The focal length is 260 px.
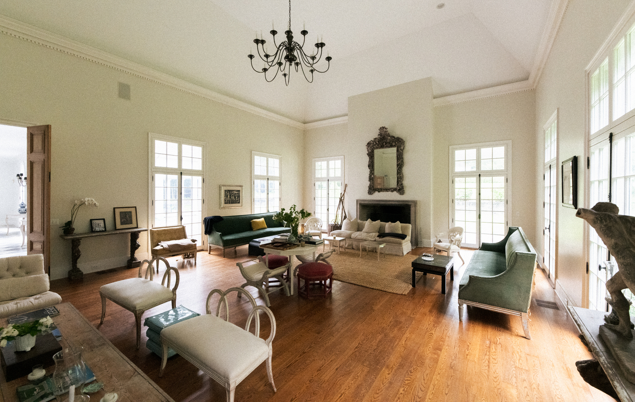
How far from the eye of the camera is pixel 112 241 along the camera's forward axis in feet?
18.3

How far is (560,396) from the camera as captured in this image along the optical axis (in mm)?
2090

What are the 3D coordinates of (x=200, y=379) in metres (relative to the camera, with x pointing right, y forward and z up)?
(-1.02, 2.29, -1.56)

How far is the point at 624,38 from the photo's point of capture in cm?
220

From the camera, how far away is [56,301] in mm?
3004

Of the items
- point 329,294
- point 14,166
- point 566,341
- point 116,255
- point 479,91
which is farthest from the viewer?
point 14,166

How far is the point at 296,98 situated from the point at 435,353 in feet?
29.5

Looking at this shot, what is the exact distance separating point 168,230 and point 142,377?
16.8 ft

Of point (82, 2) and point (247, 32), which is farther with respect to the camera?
point (247, 32)

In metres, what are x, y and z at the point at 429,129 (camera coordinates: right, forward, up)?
(3.10, 7.29, 1.98)

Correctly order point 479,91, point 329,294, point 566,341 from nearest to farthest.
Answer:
1. point 566,341
2. point 329,294
3. point 479,91

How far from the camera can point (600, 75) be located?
2.72 m

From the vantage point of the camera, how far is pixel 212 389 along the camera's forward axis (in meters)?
2.17

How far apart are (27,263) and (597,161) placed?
22.2ft

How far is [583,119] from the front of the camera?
3.08 meters

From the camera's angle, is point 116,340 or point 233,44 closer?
point 116,340

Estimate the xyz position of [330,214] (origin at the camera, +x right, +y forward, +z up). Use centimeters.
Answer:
(51, 996, -51)

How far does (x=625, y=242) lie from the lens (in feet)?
3.47

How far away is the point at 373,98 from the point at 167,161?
6.14 m

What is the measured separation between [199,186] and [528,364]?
7231 mm

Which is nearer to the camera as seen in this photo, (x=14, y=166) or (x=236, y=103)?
(x=236, y=103)

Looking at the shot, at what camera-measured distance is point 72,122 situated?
4.97 metres

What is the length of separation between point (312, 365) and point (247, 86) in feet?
25.5
